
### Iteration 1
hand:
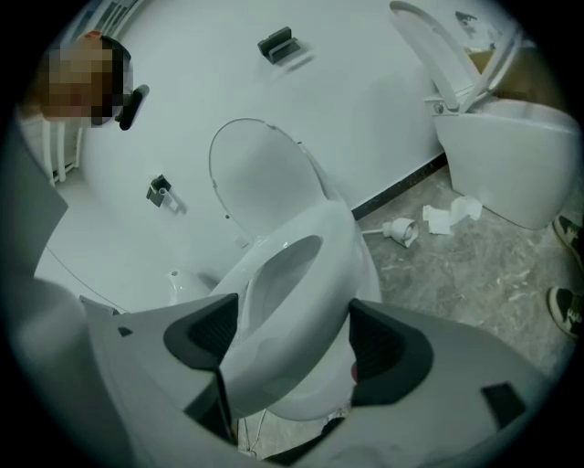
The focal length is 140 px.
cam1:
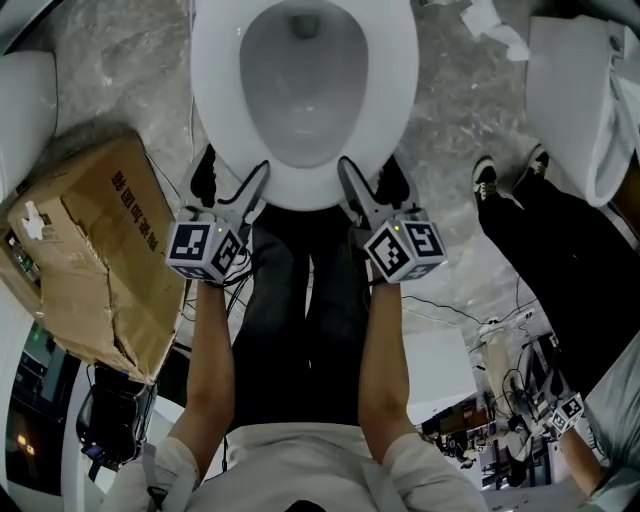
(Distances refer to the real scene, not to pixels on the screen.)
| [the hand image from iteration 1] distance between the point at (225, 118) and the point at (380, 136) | 81.1 centimetres |
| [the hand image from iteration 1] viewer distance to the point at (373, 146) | 60.8 centimetres |

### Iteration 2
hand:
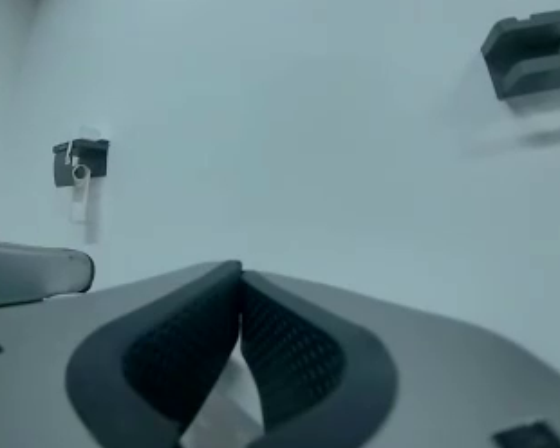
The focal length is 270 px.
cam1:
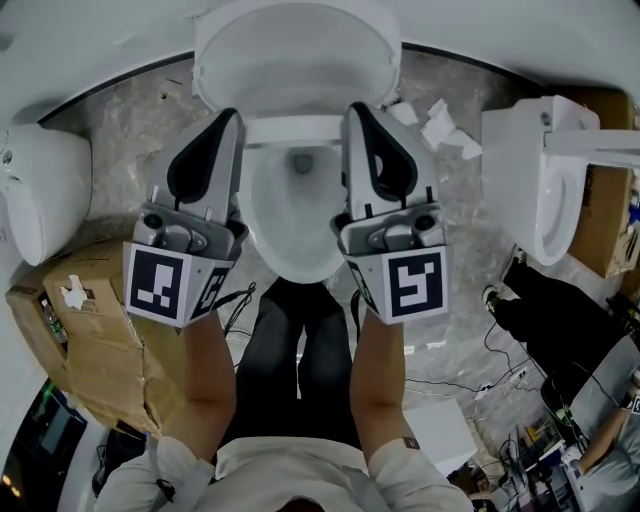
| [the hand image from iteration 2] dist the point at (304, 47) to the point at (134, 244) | 62.7 centimetres |
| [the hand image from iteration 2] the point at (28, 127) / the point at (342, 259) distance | 148.2 centimetres |
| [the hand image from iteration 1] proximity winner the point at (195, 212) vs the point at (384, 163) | the point at (384, 163) |
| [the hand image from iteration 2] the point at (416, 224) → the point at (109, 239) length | 74.6 centimetres |
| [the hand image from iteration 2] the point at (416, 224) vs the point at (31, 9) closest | the point at (416, 224) |
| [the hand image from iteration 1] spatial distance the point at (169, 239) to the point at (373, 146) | 169.6 centimetres |
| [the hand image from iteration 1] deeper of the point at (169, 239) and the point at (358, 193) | the point at (169, 239) |
